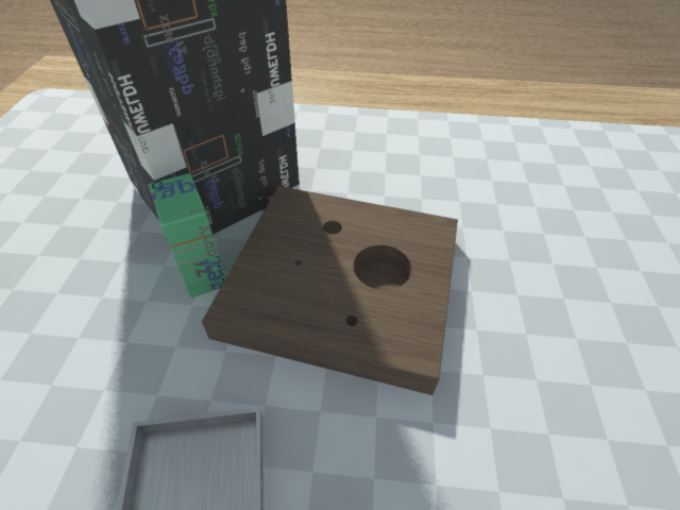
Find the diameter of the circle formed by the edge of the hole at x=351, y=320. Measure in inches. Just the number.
0.3
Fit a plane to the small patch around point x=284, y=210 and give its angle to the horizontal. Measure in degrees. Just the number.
0
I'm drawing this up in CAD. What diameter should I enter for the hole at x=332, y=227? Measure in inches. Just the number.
0.5
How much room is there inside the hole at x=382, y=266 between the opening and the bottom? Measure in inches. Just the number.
0.6
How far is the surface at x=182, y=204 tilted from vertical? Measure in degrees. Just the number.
90
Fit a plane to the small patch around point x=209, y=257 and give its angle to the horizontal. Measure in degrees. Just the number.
90
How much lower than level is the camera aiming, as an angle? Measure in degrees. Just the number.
49
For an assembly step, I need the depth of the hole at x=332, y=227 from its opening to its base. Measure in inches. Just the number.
0.3
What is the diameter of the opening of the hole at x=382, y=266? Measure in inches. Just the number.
1.4
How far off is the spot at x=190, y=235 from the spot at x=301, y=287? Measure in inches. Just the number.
2.6
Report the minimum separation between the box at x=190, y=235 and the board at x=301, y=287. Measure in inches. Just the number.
0.2
